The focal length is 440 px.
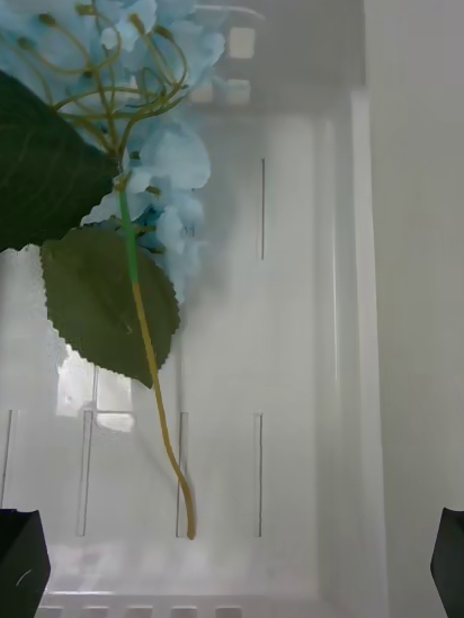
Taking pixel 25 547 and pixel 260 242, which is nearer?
pixel 25 547

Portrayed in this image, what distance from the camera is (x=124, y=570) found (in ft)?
0.877

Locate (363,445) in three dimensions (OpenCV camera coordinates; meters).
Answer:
(0.075, 0.078, 0.252)

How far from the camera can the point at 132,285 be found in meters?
0.246

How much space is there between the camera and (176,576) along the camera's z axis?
26.7 cm

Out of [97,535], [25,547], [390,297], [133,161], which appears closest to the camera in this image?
[25,547]

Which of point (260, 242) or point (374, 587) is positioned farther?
point (260, 242)

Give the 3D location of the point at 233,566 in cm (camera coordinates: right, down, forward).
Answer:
(0.1, 15.7, 26.8)

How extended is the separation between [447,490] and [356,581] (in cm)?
8.8

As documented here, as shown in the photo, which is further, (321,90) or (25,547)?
(321,90)

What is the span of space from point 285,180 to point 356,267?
86 millimetres

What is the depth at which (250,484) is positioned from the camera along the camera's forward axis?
276mm

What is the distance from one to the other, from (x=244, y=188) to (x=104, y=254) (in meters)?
0.114

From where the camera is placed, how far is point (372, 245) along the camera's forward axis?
27.1cm

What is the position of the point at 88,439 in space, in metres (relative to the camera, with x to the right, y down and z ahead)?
(-0.090, 0.082, 0.280)

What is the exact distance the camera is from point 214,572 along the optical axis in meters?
0.268

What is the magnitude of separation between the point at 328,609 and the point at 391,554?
0.189 ft

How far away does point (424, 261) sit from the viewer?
0.312 meters

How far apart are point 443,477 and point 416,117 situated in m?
0.262

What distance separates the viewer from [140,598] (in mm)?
262

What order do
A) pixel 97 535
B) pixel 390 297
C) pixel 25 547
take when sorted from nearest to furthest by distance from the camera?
pixel 25 547 → pixel 97 535 → pixel 390 297

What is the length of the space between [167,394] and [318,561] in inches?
5.43

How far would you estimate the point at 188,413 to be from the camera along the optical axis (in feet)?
0.930
